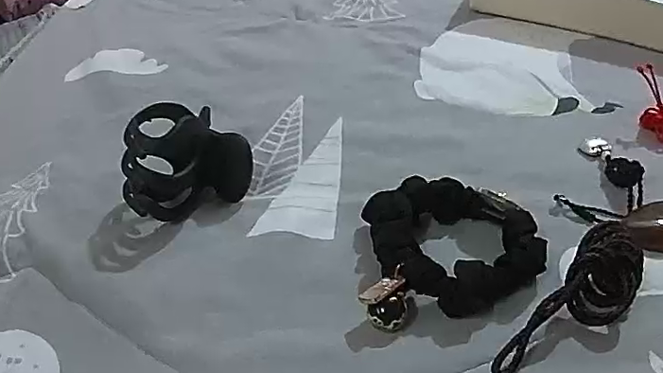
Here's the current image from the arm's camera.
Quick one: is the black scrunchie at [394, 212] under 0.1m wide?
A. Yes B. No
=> A
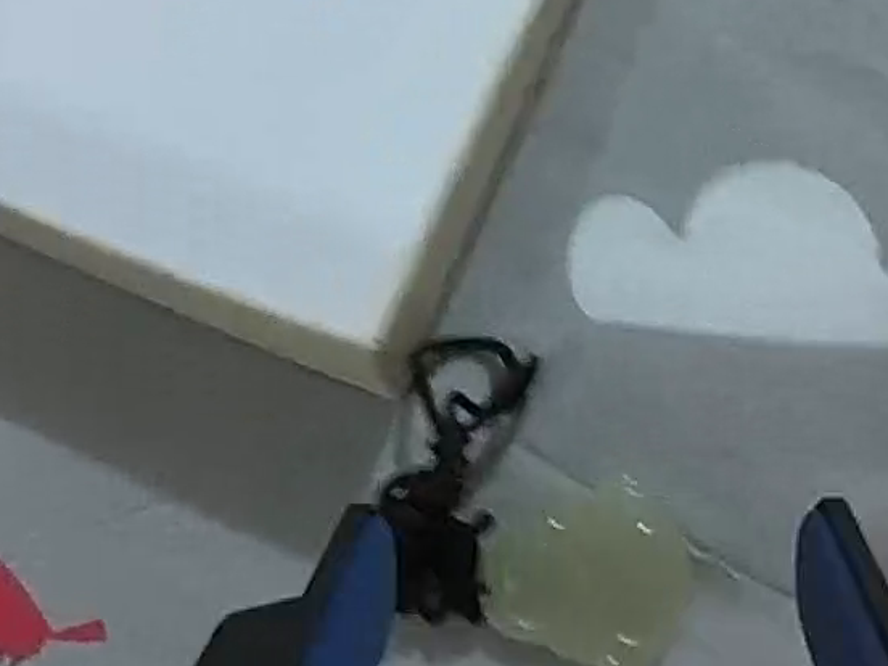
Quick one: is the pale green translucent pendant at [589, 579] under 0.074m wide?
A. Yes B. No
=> A
